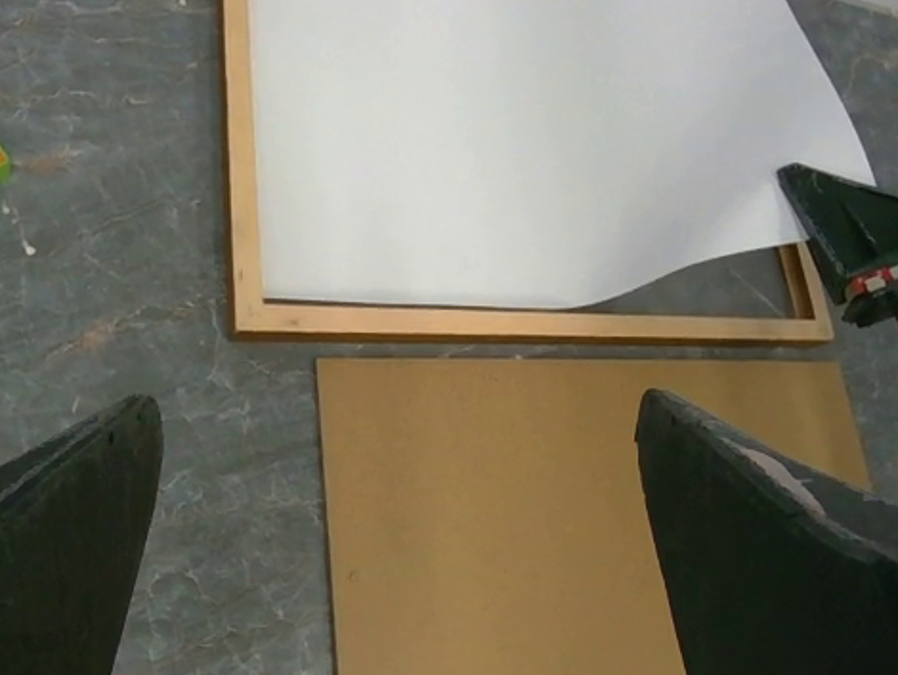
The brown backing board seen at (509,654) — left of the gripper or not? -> No
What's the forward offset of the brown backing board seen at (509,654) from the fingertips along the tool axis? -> Approx. 5.8 cm
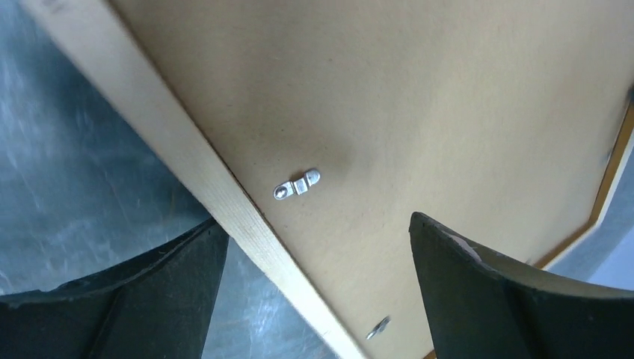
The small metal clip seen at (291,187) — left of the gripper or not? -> Yes
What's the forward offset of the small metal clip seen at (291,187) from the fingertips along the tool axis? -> Approx. 1.3 cm
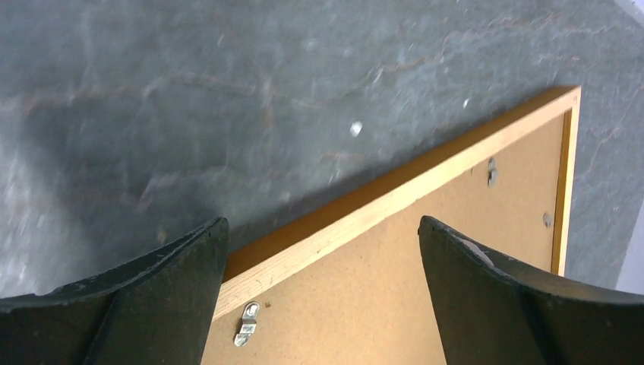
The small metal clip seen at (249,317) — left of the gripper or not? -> Yes
